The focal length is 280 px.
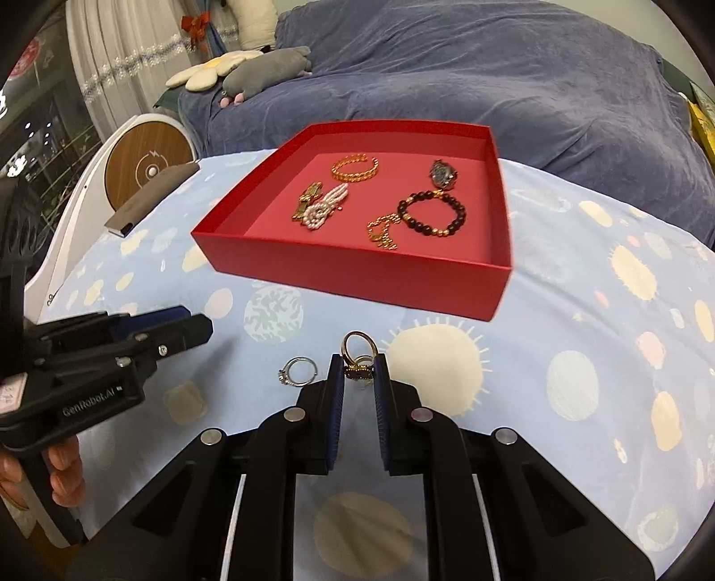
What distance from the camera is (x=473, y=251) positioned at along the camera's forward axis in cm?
20.1

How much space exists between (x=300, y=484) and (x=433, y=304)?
0.133 meters

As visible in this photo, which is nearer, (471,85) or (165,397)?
(165,397)

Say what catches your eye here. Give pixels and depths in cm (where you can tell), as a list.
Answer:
- silver ring (296, 371)
- gold ring (355, 346)
- red box (358, 281): 17.5 cm

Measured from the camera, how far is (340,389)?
105 mm

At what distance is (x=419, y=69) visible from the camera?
2.494 ft

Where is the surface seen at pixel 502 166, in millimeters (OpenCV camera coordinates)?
(176, -151, 277)

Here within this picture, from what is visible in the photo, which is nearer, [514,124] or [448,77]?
[514,124]

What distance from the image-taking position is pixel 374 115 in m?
0.680

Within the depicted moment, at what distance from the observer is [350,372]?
6.05 inches

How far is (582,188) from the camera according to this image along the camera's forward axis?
24.6 centimetres

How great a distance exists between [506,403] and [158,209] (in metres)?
0.535

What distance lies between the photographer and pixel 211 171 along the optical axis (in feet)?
1.345

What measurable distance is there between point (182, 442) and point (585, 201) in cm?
44.8

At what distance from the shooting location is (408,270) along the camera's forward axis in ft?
0.495

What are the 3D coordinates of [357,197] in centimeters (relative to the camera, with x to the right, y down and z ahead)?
(-0.1, -9.5, 27.2)

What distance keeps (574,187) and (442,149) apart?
0.180m

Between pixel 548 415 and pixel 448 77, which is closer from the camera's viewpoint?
pixel 548 415
